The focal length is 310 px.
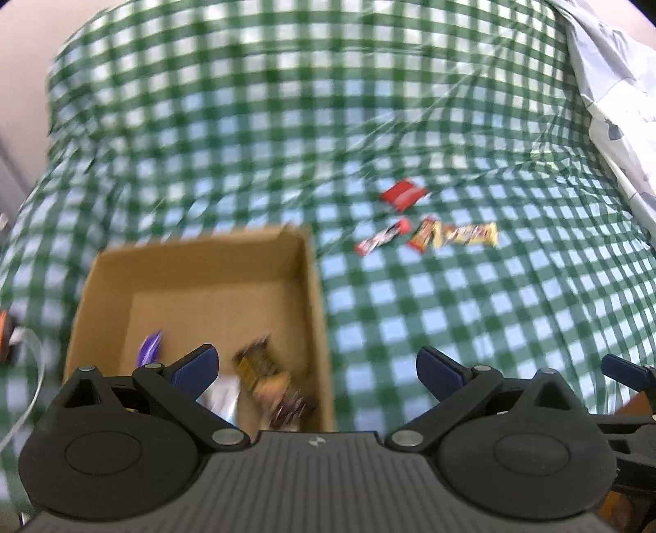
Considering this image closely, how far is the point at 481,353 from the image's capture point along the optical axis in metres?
0.361

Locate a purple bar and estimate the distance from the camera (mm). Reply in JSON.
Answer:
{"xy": [150, 348], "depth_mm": 322}

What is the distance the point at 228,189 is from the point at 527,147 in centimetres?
69.8

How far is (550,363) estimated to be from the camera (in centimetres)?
33.6

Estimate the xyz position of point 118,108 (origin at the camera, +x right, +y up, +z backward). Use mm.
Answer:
(-382, 313, -422)

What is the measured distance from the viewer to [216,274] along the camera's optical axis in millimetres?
385

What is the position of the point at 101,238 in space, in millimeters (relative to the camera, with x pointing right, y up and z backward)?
(-383, 62, -436)

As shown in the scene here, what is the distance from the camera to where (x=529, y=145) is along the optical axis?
570mm

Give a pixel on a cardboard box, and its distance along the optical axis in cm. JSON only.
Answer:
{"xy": [312, 295], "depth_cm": 29.1}

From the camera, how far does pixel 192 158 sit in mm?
531

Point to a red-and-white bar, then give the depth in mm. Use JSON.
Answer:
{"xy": [382, 237], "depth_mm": 472}

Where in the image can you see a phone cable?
(39, 377)

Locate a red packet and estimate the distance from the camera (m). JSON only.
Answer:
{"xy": [402, 193], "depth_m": 0.516}

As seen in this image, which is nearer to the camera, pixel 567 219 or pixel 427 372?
pixel 427 372

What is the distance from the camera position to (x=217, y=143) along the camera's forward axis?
20.66 inches

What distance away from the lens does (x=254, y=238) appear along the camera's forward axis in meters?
0.333

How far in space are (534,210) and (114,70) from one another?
0.868 metres

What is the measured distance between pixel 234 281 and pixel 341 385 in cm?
19.5

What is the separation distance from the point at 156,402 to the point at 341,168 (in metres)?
0.540

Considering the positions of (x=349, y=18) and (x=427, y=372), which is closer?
(x=427, y=372)

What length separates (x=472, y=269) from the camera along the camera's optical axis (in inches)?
17.22

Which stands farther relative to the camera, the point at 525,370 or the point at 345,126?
the point at 345,126

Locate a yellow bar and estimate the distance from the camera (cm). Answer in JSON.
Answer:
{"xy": [459, 235], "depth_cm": 46.0}
